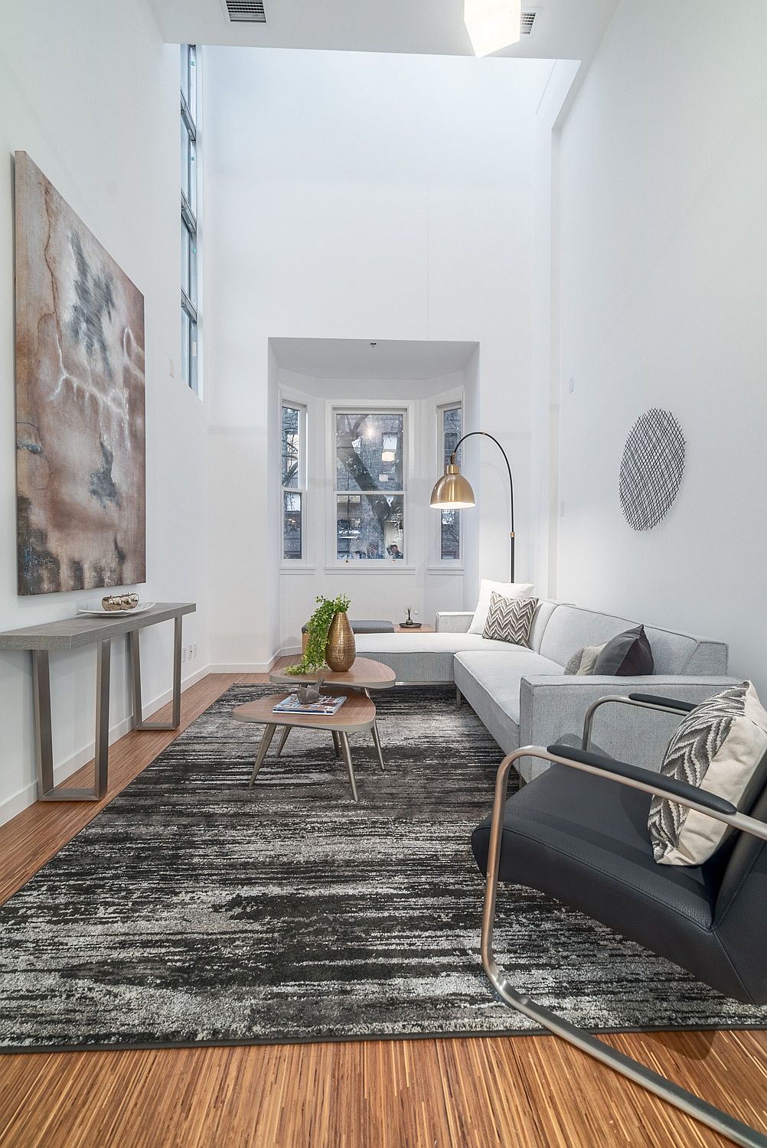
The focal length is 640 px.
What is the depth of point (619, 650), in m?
2.547
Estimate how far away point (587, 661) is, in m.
2.926
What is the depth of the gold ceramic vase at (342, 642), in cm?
328.9
